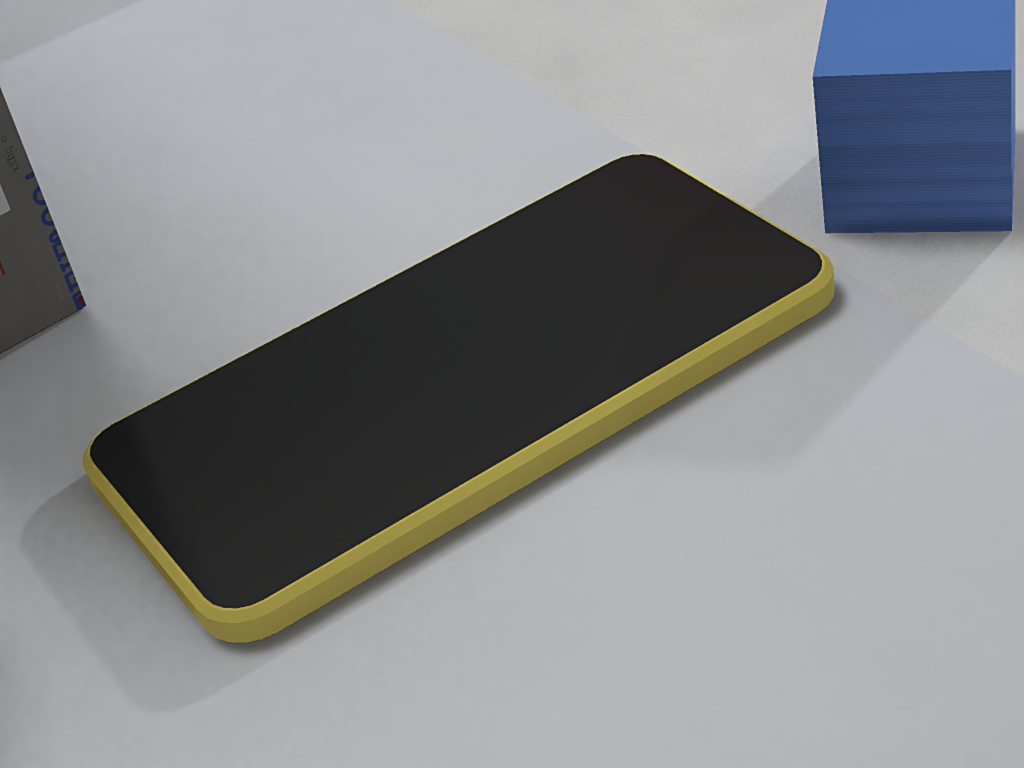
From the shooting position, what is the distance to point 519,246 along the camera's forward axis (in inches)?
15.46

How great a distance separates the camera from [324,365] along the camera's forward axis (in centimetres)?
37.2

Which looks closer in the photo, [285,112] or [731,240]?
[731,240]

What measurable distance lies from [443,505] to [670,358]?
0.05 meters

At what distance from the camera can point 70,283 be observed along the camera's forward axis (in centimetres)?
41.2

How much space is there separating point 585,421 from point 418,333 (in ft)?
0.15

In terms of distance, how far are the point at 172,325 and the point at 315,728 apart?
12.7 cm

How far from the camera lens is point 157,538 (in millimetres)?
340

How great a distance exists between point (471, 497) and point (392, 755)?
0.180 feet

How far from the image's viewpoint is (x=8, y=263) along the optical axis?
401mm

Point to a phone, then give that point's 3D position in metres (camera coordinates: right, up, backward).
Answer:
[446, 390], at (-0.013, -0.001, -0.359)

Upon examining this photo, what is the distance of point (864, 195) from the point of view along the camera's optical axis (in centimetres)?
38.4

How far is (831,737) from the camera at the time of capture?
0.949 feet

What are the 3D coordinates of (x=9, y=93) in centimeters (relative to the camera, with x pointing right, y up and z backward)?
(-13.6, 7.9, -50.5)

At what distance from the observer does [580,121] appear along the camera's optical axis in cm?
44.3

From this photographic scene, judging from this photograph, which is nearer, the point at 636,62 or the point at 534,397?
the point at 534,397

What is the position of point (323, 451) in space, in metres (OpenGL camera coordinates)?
(-0.036, -0.013, -0.351)

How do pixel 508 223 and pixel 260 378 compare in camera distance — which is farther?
pixel 508 223
